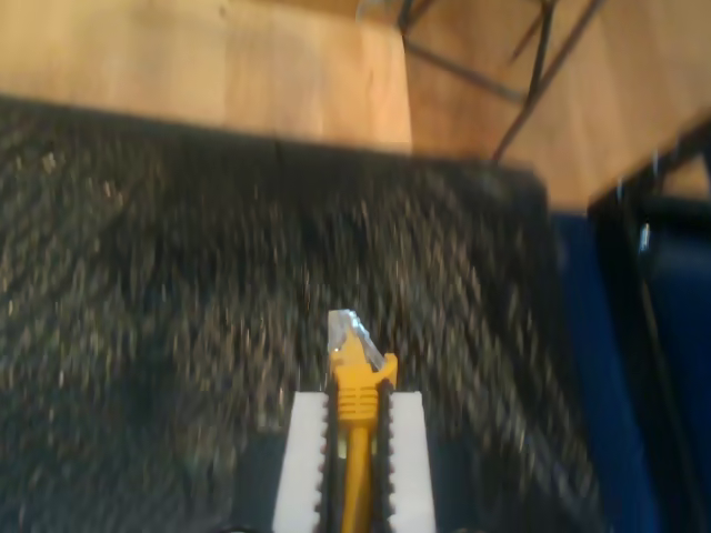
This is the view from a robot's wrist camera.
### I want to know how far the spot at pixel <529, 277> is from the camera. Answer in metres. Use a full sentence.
Measured from the camera, the spot at pixel <529, 277> is 0.512 metres away.

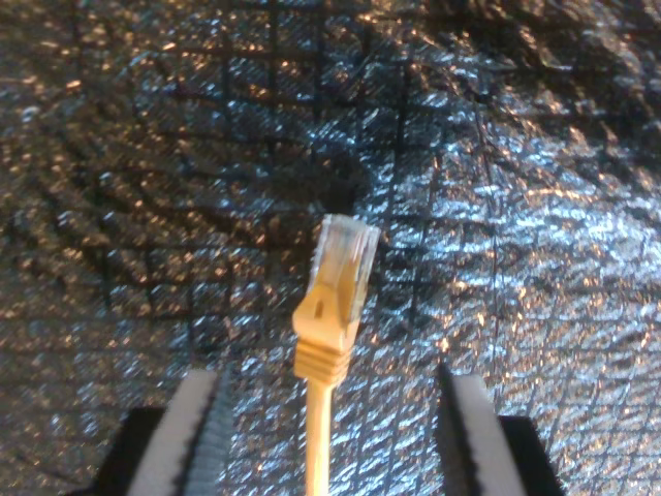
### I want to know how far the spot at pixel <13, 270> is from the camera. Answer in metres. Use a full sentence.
Measured from the camera, the spot at pixel <13, 270> is 0.142 metres away.

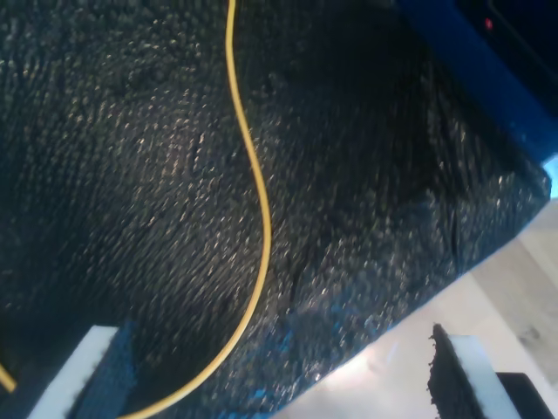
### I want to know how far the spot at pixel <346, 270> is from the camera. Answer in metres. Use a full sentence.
Measured from the camera, the spot at pixel <346, 270> is 0.458 metres away.

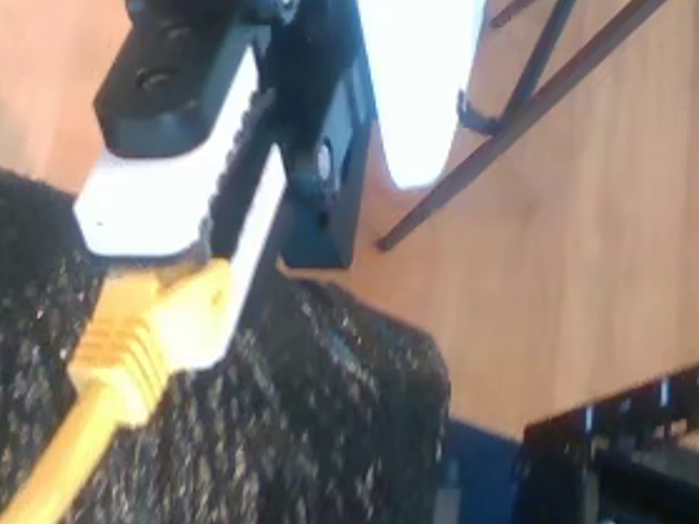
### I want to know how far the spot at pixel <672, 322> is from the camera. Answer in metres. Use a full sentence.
Measured from the camera, the spot at pixel <672, 322> is 1.814 metres away.

